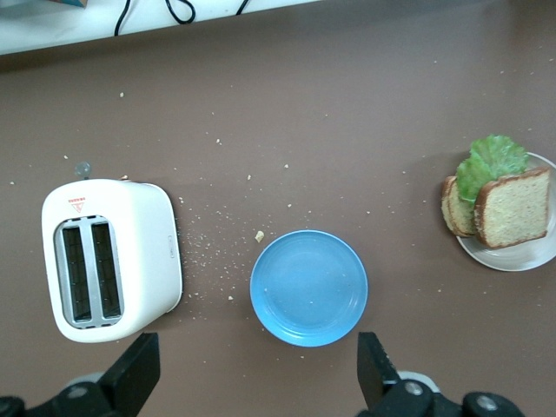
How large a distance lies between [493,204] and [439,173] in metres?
0.11

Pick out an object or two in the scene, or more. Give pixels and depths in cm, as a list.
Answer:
- top slice (512,208): 50.7 cm
- lettuce (490,161): 51.7 cm
- white toaster (112,259): 46.3 cm
- blue plate (309,287): 58.4 cm

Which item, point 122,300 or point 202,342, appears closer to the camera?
point 122,300

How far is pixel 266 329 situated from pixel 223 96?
42.0cm

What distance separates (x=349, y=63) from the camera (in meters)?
0.58

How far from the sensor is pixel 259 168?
59.4 centimetres

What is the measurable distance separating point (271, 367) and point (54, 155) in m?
0.55

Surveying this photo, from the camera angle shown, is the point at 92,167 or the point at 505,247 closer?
the point at 505,247

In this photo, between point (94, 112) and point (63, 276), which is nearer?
point (63, 276)

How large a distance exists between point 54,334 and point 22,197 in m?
0.26

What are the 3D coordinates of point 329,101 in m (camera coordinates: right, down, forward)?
(0.084, -0.194, 0.585)

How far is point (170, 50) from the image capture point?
0.60 meters

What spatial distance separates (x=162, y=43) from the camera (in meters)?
0.60

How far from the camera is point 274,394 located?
1.946 feet

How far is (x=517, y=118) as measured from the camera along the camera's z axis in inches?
22.36

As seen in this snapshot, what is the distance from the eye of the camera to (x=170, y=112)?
1.978 ft

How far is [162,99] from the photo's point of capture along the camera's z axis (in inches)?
23.76

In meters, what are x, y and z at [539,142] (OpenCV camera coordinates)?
(0.439, -0.118, 0.567)
